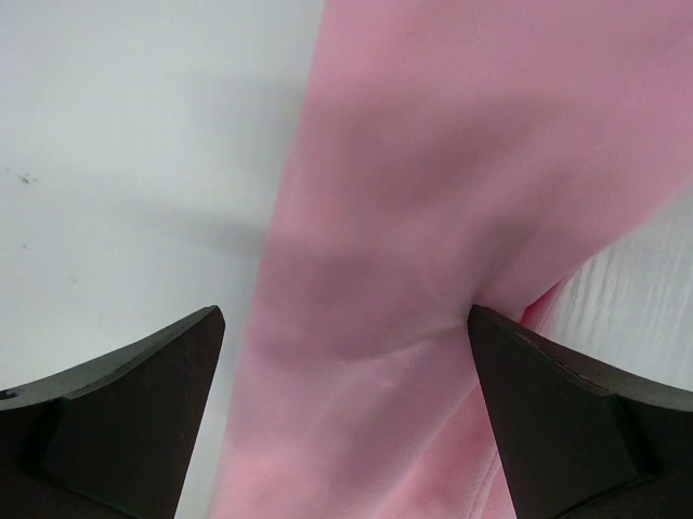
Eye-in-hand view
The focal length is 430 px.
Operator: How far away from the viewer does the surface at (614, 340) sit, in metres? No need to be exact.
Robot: 0.14 metres
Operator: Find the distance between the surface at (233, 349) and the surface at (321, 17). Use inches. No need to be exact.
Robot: 5 inches
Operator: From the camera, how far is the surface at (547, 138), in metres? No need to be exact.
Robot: 0.13 metres
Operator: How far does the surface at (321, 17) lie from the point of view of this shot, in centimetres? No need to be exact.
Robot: 16 centimetres
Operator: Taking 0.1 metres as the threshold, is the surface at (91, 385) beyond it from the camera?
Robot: No
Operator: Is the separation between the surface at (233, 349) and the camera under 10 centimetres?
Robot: No
